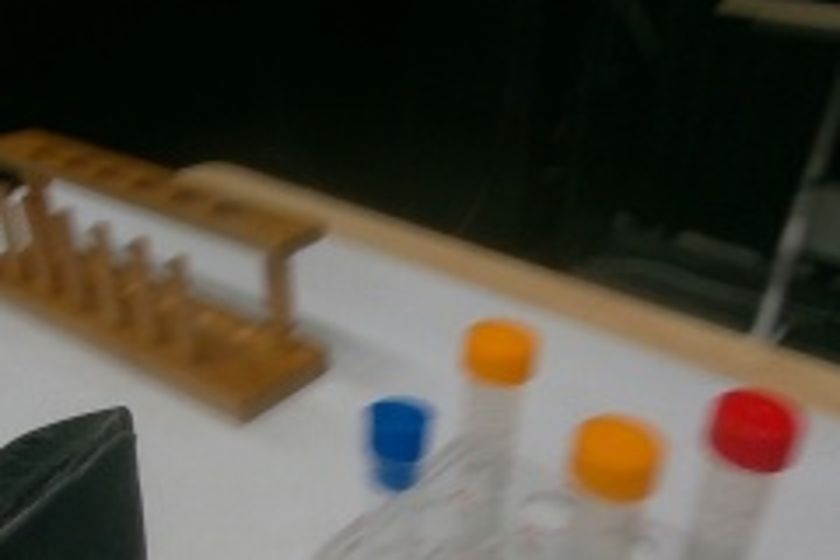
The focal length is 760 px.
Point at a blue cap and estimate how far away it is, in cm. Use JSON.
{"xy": [400, 418], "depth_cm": 18.4}
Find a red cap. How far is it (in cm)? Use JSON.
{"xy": [757, 421], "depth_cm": 17.3}
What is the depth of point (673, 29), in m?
2.010
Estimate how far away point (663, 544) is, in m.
0.215
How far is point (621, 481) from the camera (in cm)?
16.8
